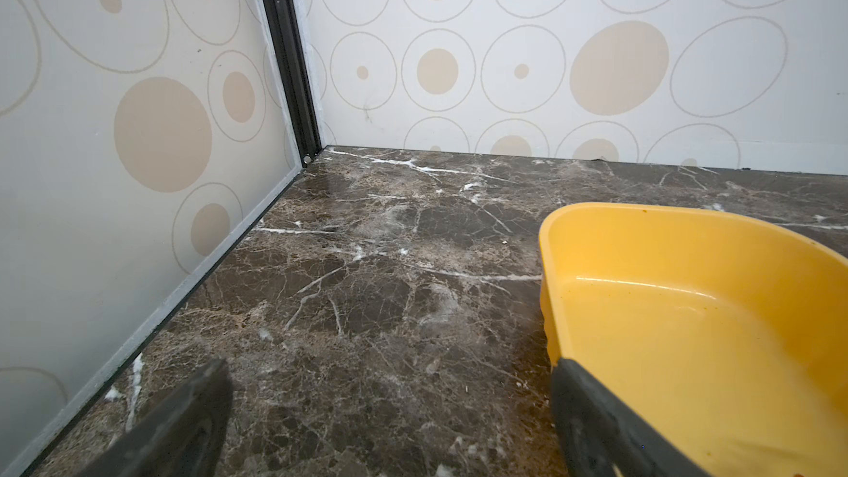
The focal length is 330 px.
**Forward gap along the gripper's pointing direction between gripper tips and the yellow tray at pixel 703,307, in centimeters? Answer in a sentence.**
The along-axis distance from the fingertips to the yellow tray at pixel 703,307 works out to 10.7cm.

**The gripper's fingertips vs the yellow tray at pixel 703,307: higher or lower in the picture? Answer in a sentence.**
The gripper's fingertips are lower in the picture.

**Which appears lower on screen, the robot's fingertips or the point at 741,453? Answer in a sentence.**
In the image, the point at 741,453 appears lower than the robot's fingertips.

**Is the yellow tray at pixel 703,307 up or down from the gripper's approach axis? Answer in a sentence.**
In the gripper's own frame, the vertical direction toward the yellow tray at pixel 703,307 is down.

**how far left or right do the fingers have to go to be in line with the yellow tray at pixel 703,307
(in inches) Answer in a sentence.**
Measured left/right from the fingertips, the yellow tray at pixel 703,307 sits 8.8in to the right.

